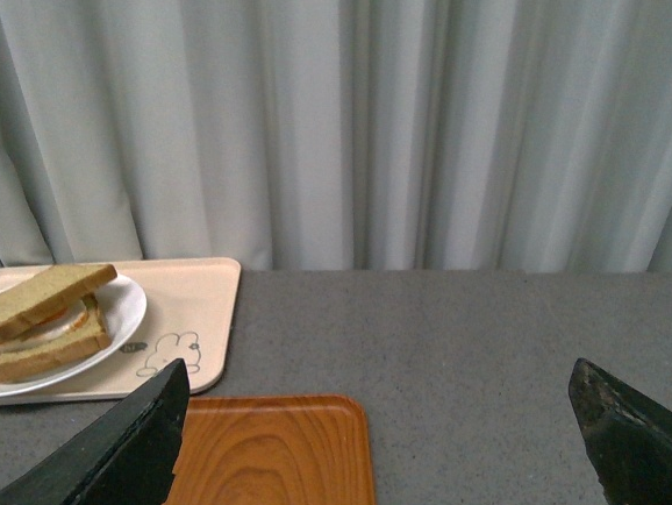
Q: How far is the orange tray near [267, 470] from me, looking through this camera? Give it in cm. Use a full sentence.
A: From the lens, the orange tray near [267, 470] is about 39 centimeters away.
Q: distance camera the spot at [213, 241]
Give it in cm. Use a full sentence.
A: The spot at [213, 241] has a depth from the camera of 68 centimeters.
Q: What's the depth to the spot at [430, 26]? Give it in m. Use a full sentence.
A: The depth of the spot at [430, 26] is 0.55 meters.
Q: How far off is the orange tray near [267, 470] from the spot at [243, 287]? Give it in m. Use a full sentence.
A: The spot at [243, 287] and the orange tray near [267, 470] sit about 0.30 meters from each other.
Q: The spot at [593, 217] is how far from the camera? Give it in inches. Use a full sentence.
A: The spot at [593, 217] has a depth from the camera of 27 inches.
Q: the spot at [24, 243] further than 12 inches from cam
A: yes
